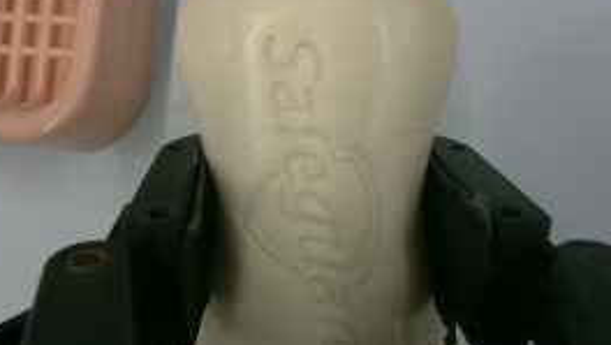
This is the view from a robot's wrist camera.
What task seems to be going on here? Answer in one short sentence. The gripper seems to be picking up or placing an item it holds between its dark fingers.
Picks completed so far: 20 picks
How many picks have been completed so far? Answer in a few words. 20 picks
Estimate how far point (514,163) lies from point (302,260) in the physical scene. In centimetres, please. 9.9 cm
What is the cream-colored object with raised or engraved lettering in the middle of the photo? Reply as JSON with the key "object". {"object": "bar of soap"}
Can you see whether the soap at (318,147) or point (38,63) is farther from the camera? Point (38,63)
What depth would a depth sensor at the camera report for point (302,260)? In centimetres, please. 7.9 cm
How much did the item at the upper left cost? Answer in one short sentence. I can't tell its price from the photo.
